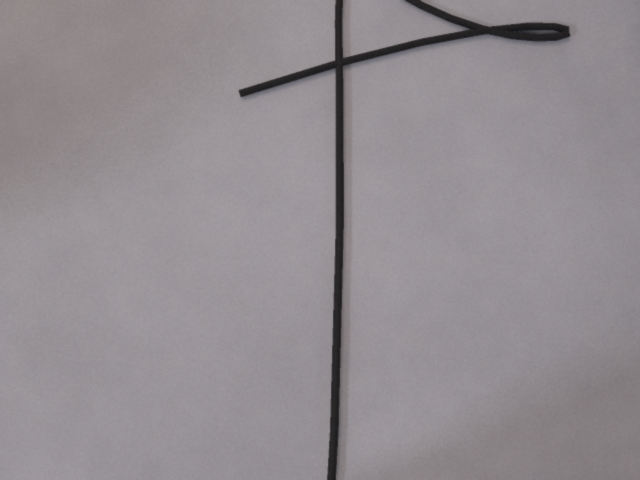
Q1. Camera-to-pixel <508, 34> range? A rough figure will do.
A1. 32 centimetres or so.

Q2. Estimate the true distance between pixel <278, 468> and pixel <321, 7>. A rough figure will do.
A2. Close to 18 centimetres.

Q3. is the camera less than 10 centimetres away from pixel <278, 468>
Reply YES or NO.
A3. NO

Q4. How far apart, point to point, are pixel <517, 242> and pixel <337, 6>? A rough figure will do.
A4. It's about 12 centimetres.

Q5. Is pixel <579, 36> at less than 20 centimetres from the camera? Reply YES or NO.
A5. NO

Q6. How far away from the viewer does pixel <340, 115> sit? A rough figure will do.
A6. About 31 centimetres.

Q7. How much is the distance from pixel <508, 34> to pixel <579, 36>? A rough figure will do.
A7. Looks like 3 centimetres.

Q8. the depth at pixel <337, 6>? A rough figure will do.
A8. Maybe 32 centimetres.

